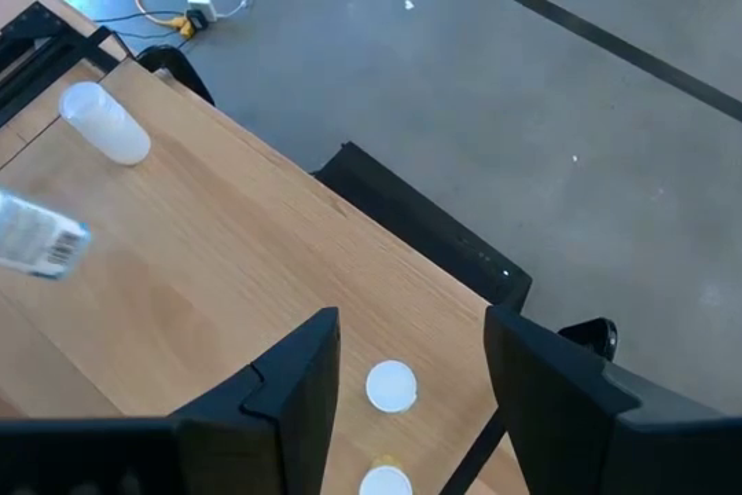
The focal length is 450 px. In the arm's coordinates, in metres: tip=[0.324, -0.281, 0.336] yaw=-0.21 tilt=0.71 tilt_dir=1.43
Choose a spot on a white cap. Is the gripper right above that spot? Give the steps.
White cap: pixel (390, 384)
Where the gripper would land: (410, 369)
Offset right in the picture ≈ -0.010 m
Offset up in the picture ≈ -0.007 m
Picture right, in the arm's axes = (cos(yaw), sin(yaw)) = (cos(-0.21), sin(-0.21)) = (0.978, -0.208)
Picture up, in the arm's axes = (-sin(yaw), cos(yaw)) = (0.208, 0.978)
Move = offset right * picture right + offset up * picture up = -0.010 * (0.978, -0.208) + (-0.007) * (0.208, 0.978) = (-0.011, -0.005) m
Goal = tip + move = (0.324, -0.281) + (-0.011, -0.005) = (0.313, -0.286) m
Distance to move = sqrt((-0.011)^2 + (-0.005)^2) = 0.012 m
Lined up (within 0.02 m)? 0.012 < 0.02, so yes
